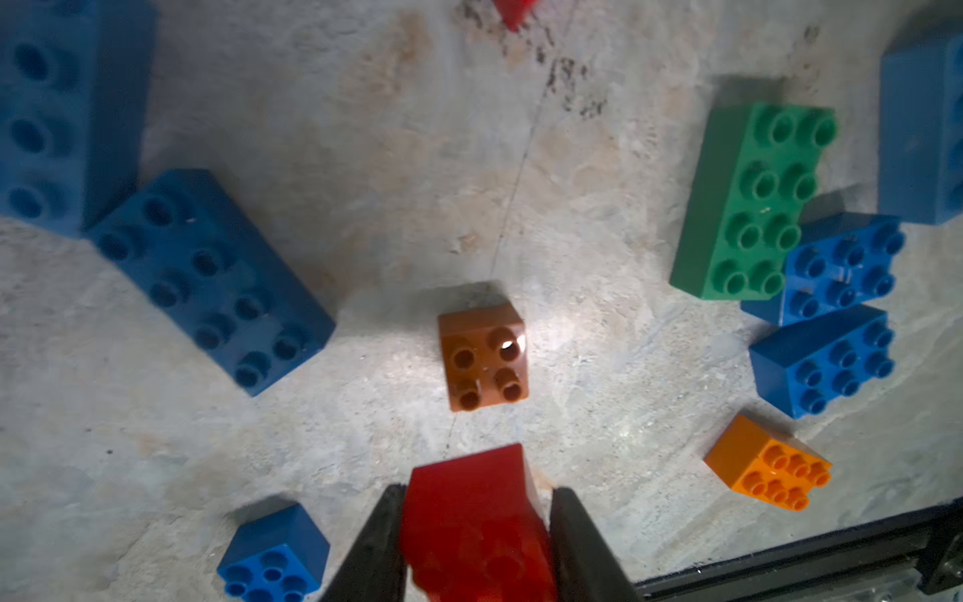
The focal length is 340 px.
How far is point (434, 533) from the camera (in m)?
0.08
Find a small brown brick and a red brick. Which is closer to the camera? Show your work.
Small brown brick: pixel (482, 357), depth ≈ 12.4 cm
Red brick: pixel (470, 520), depth ≈ 8.2 cm
Comparison: 8.2 < 12.4
Answer: red brick
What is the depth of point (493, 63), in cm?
11.3
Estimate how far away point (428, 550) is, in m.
0.08
